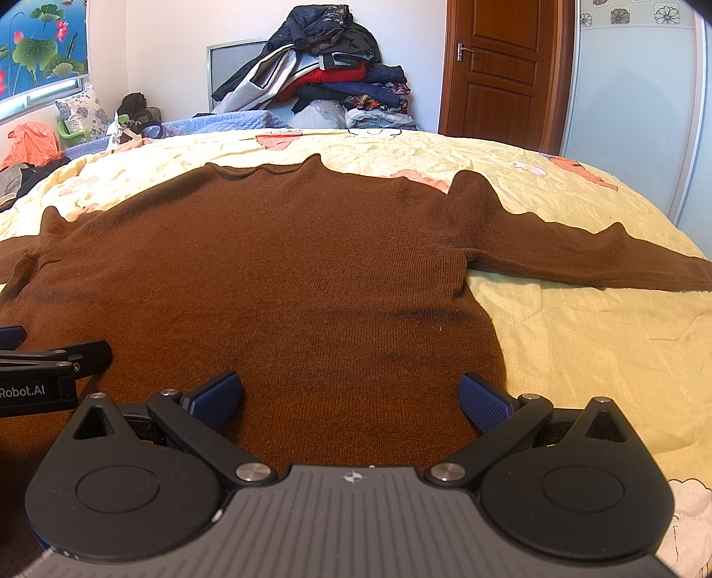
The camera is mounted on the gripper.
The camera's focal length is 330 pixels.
The z-distance from the camera to point 72,273 is twenty centimetres.
The z-distance from the camera to point 365,110 is one hundred seventy-three centimetres.
The z-distance from the camera to point 127,233 is twenty-four centimetres.
The z-distance from the camera to point 269,70 is one hundred forty-eight centimetres.
The z-distance from the camera to point 269,45 is one hundred fifty-two centimetres.
The z-distance from the camera to point 262,353 is fifteen centimetres.
The camera sees point 480,115 at a depth of two hundred four centimetres.
